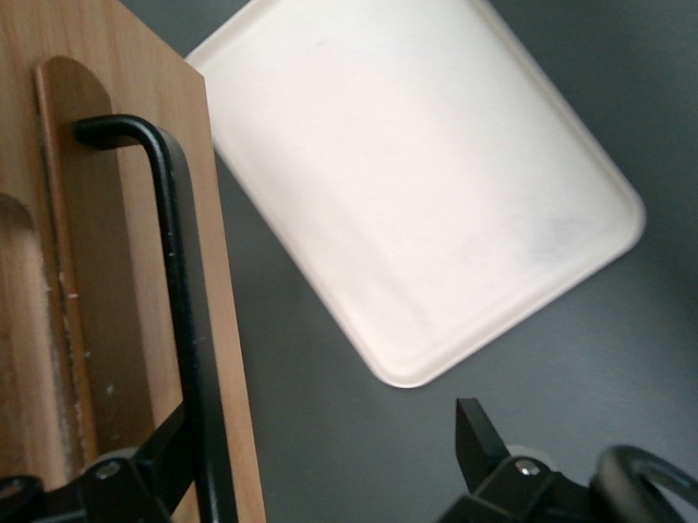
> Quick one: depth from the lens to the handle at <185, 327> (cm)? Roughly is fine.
The handle at <185, 327> sits about 13 centimetres away.
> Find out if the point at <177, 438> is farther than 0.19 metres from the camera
No
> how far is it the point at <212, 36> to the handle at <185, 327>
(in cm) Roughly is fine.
Estimated: 39 centimetres.
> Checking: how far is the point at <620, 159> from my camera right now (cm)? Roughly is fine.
37 centimetres or so.
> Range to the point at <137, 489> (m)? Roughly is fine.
Depth: 0.09 metres.
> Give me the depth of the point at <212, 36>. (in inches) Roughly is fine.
Its depth is about 16 inches.
